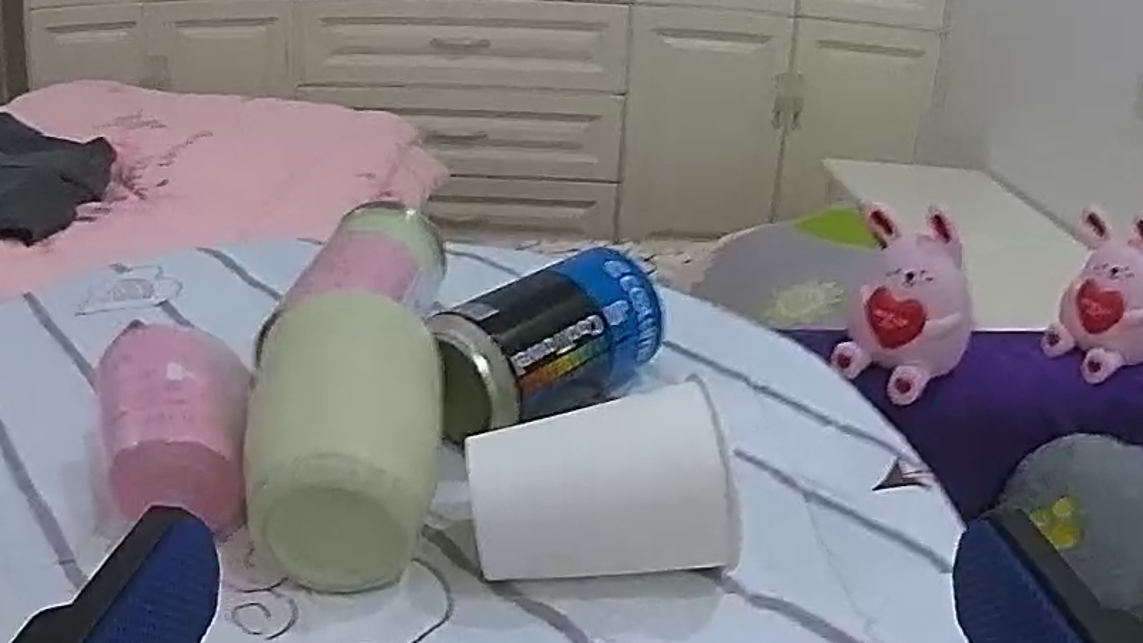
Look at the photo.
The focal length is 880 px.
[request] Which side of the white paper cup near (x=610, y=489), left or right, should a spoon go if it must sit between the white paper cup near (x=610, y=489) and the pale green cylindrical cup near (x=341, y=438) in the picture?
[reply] Left
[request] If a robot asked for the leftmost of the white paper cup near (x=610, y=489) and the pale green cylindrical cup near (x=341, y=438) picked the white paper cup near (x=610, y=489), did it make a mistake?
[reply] Yes
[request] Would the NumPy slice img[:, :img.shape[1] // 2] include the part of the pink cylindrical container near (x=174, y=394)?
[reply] Yes
